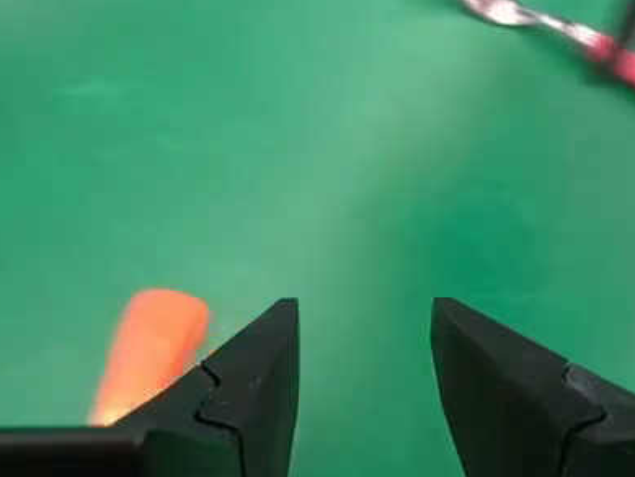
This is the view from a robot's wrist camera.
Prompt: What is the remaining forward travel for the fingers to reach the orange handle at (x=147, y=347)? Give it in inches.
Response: 1.4 inches.

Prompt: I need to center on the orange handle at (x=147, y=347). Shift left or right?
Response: Left.

